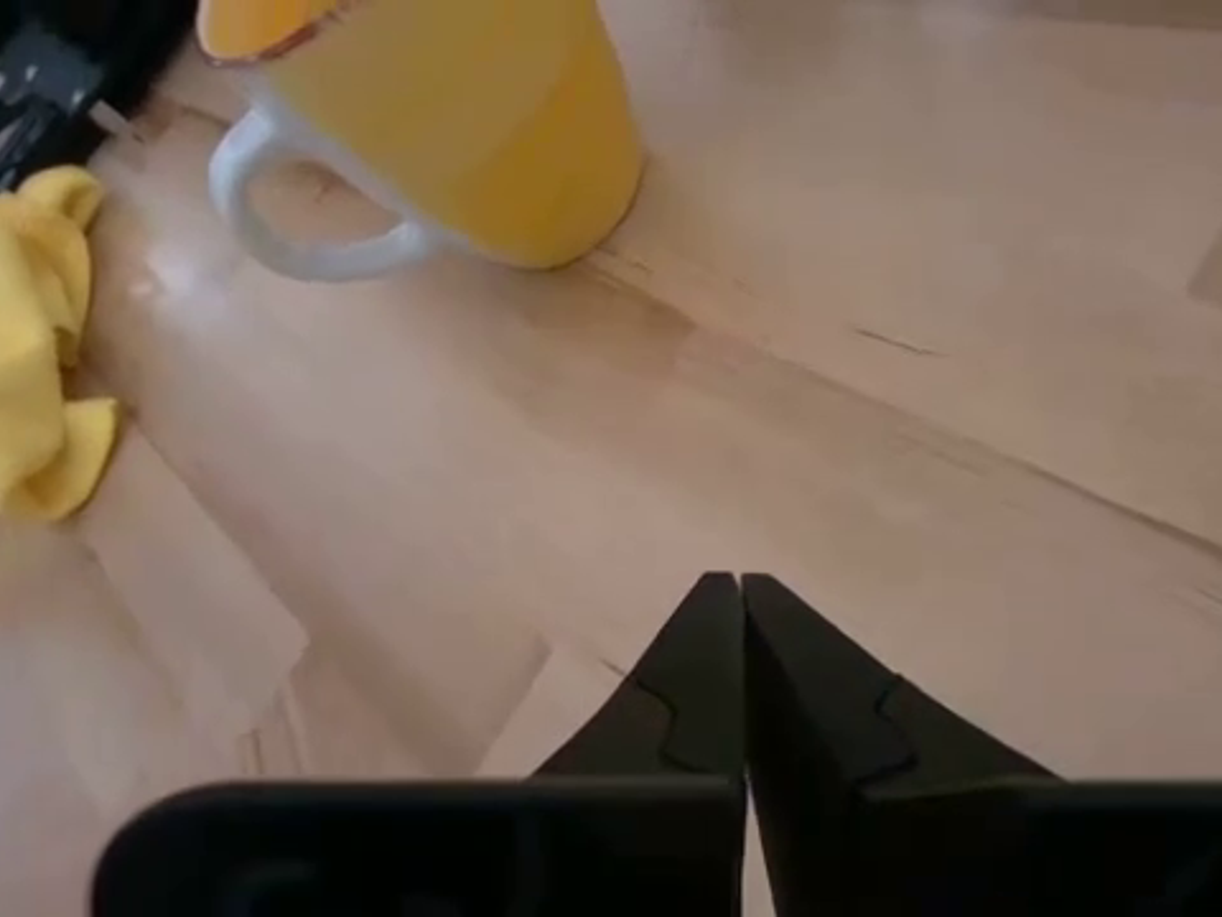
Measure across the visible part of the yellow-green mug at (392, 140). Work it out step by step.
Actual size ≈ 11.2 cm
Endpoints: (225, 140), (637, 140)
Size in the image = 637 - 225 = 412 px
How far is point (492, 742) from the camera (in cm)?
20.9
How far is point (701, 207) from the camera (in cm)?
24.6
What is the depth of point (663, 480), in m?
0.215
